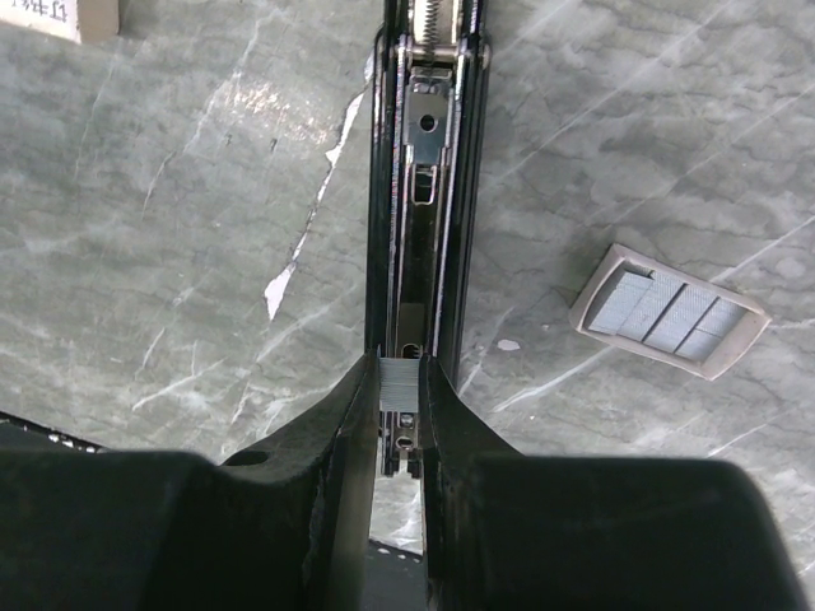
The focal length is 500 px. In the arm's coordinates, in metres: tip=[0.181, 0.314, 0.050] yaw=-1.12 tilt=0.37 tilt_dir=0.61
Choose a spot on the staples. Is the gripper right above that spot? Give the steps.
Staples: pixel (396, 378)
Where the gripper would land: (402, 342)
Gap right in the picture ≈ -0.001 m
Gap up in the picture ≈ -0.004 m
Picture right, in the arm's axes = (cos(yaw), sin(yaw)) = (cos(-1.12), sin(-1.12)) = (0.436, -0.900)
Picture up, in the arm's axes = (-sin(yaw), cos(yaw)) = (0.900, 0.436)
Move = gap right * picture right + gap up * picture up = -0.001 * (0.436, -0.900) + (-0.004) * (0.900, 0.436) = (-0.004, -0.001) m
Goal = tip + move = (0.181, 0.314) + (-0.004, -0.001) = (0.177, 0.313) m
Length of the move = sqrt((-0.004)^2 + (-0.001)^2) = 0.004 m
Lined up (within 0.02 m)? 0.004 < 0.02, so yes
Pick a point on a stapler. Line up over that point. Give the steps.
Stapler: pixel (433, 191)
Where the gripper would land: (402, 342)
Gap right in the picture ≈ 0.009 m
Gap up in the picture ≈ 0.048 m
Picture right, in the arm's axes = (cos(yaw), sin(yaw)) = (cos(-1.12), sin(-1.12)) = (0.436, -0.900)
Picture up, in the arm's axes = (-sin(yaw), cos(yaw)) = (0.900, 0.436)
Move = gap right * picture right + gap up * picture up = 0.009 * (0.436, -0.900) + 0.048 * (0.900, 0.436) = (0.047, 0.013) m
Goal = tip + move = (0.181, 0.314) + (0.047, 0.013) = (0.228, 0.327) m
Length of the move = sqrt(0.047^2 + 0.013^2) = 0.049 m
Already lined up (within 0.02 m)? 0.049 >= 0.02, so no
